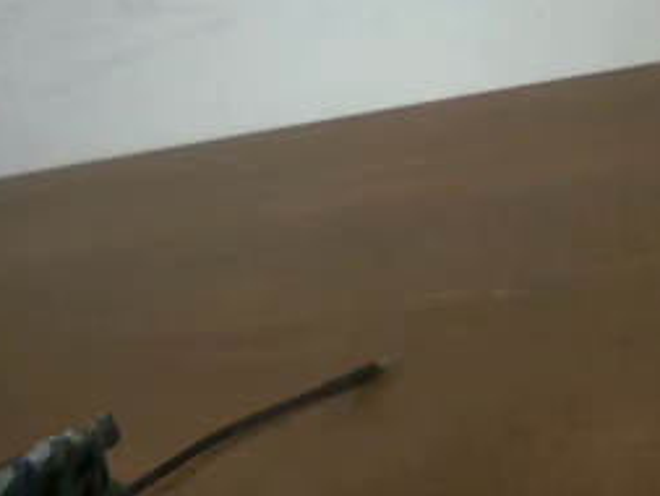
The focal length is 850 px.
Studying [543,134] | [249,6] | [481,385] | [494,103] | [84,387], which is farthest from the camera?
[249,6]

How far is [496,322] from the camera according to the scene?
15.68 inches

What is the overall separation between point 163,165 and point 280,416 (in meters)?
0.36

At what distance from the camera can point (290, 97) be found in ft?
2.23

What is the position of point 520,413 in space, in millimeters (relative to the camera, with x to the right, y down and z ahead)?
(78, 68, 345)

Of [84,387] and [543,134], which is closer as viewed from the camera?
[84,387]

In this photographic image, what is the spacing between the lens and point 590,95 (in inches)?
22.22

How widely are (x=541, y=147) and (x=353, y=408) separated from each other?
0.23 m

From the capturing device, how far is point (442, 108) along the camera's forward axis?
631 mm

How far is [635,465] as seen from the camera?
30.1 centimetres

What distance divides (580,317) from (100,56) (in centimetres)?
47.9

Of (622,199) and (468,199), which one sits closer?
(622,199)

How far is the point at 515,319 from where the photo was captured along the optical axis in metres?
0.40

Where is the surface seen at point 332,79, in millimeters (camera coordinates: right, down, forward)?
(4, -130, 660)

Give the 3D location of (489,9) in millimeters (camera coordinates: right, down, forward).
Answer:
(113, -171, 588)

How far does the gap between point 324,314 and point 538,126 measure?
0.671 feet

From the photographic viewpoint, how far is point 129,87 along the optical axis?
0.72 meters

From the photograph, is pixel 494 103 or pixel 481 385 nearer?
pixel 481 385

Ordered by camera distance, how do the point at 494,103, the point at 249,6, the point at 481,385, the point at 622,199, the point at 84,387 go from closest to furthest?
the point at 481,385
the point at 622,199
the point at 84,387
the point at 494,103
the point at 249,6

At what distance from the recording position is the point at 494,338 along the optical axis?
15.36 inches

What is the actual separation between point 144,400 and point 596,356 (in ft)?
0.73

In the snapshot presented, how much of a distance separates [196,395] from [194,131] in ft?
1.10

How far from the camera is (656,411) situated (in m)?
0.32
